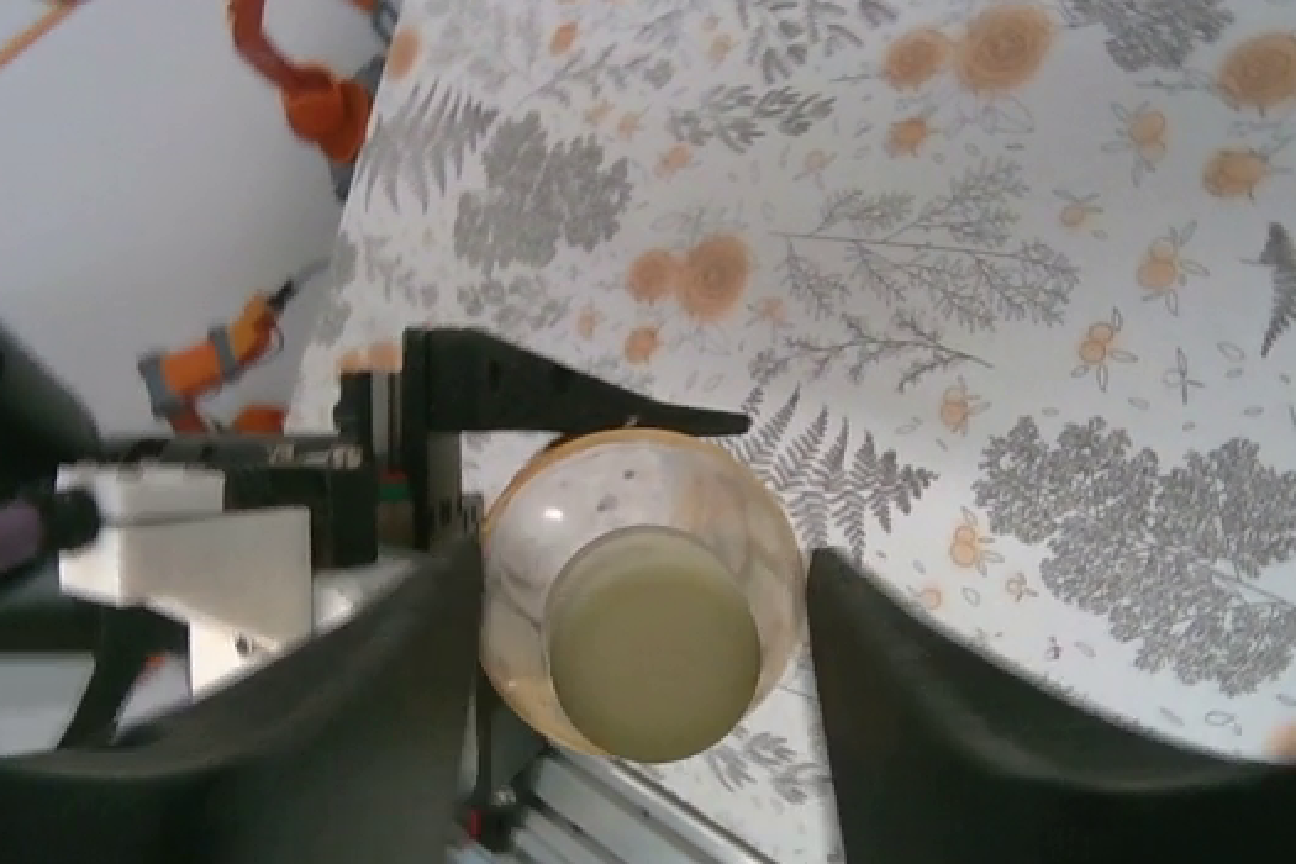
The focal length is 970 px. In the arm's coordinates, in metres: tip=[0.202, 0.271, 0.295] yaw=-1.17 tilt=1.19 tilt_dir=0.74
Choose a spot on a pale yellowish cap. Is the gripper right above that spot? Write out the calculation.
Pale yellowish cap: pixel (650, 643)
Where the gripper would land: (642, 560)
Offset right in the image: about 0.011 m
Offset up in the image: about -0.012 m
Image right, in the arm's axes = (cos(yaw), sin(yaw)) = (cos(-1.17), sin(-1.17)) = (0.390, -0.921)
Image up, in the arm's axes = (-sin(yaw), cos(yaw)) = (0.921, 0.390)
Move = offset right * image right + offset up * image up = 0.011 * (0.390, -0.921) + (-0.012) * (0.921, 0.390) = (-0.007, -0.015) m
Target = tip + move = (0.202, 0.271) + (-0.007, -0.015) = (0.195, 0.256) m
Length of the move = sqrt((-0.007)^2 + (-0.015)^2) = 0.017 m
Lined up (within 0.02 m)? 0.017 < 0.02, so yes
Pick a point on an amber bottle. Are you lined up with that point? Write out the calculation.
Amber bottle: pixel (517, 588)
Where the gripper would land: (642, 560)
Offset right in the image: about -0.025 m
Offset up in the image: about -0.005 m
Image right, in the arm's axes = (cos(yaw), sin(yaw)) = (cos(-1.17), sin(-1.17)) = (0.390, -0.921)
Image up, in the arm's axes = (-sin(yaw), cos(yaw)) = (0.921, 0.390)
Move = offset right * image right + offset up * image up = -0.025 * (0.390, -0.921) + (-0.005) * (0.921, 0.390) = (-0.014, 0.021) m
Target = tip + move = (0.202, 0.271) + (-0.014, 0.021) = (0.188, 0.292) m
Length of the move = sqrt((-0.014)^2 + 0.021^2) = 0.025 m
Lined up (within 0.02 m)? 0.025 >= 0.02, so no
